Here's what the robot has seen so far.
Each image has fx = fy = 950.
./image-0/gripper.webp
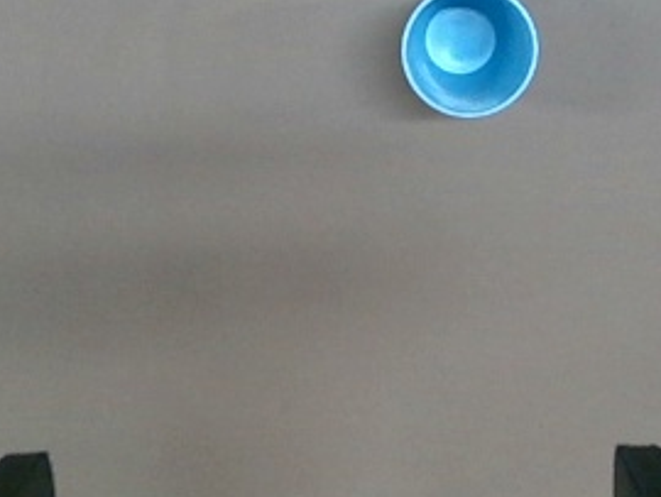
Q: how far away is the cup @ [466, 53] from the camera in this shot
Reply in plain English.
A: 63.6 cm, roughly.
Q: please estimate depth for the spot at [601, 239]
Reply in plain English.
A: It's about 67.0 cm away.
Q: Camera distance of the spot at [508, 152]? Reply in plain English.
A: Roughly 65.8 cm.
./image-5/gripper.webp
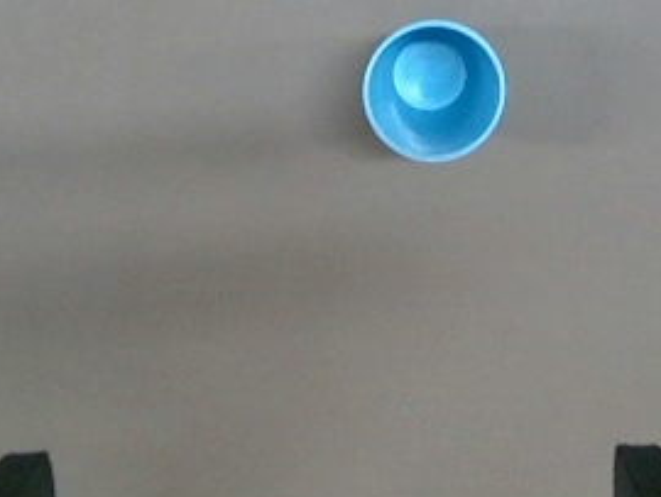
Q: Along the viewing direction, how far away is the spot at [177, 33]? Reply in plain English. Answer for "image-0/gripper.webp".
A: Its depth is about 65.5 cm.
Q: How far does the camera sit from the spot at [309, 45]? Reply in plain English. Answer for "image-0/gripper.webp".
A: It's about 64.9 cm away.
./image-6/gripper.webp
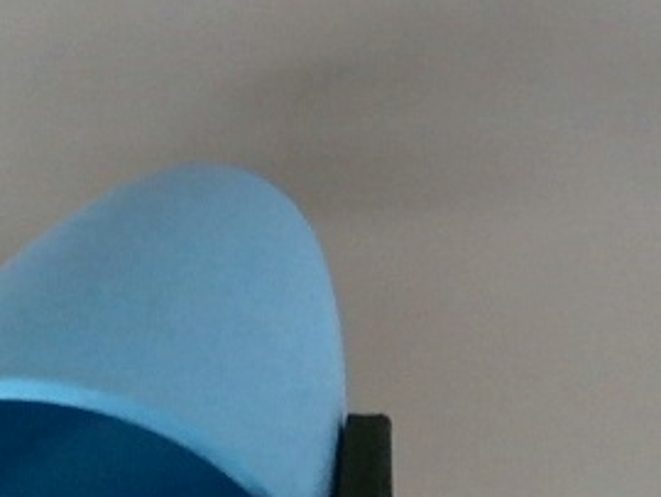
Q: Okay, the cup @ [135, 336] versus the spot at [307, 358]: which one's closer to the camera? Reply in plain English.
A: The nearer one is the cup @ [135, 336].
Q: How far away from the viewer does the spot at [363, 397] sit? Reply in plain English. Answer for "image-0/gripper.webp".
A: Its depth is about 72.1 cm.
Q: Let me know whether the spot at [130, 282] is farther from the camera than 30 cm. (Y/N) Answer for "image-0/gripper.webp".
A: Y
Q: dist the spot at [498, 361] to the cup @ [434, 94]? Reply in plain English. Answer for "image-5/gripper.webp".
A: They're about 19.4 cm apart.
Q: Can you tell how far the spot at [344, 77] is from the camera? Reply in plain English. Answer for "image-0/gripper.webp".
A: About 65.3 cm.
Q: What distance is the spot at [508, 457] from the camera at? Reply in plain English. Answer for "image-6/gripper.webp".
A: Close to 42.7 cm.
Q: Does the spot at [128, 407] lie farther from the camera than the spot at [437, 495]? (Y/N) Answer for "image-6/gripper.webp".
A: N
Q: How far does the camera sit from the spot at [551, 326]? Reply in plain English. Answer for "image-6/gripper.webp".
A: About 39.5 cm.
